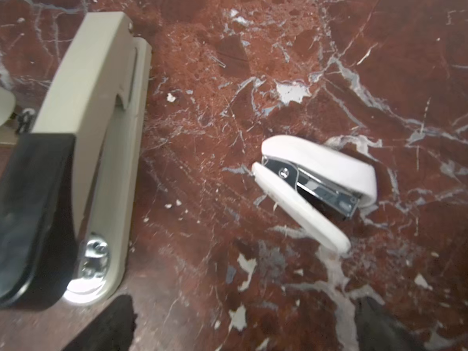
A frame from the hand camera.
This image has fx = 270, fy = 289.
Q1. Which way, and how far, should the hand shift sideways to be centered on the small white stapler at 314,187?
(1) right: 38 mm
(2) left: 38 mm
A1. 1

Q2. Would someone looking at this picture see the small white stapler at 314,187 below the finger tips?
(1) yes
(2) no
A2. 2

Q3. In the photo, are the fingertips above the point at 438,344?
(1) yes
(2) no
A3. 1

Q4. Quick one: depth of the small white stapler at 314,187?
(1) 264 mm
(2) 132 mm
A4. 2

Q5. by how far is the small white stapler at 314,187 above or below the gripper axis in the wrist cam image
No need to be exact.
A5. Up: 15 mm.

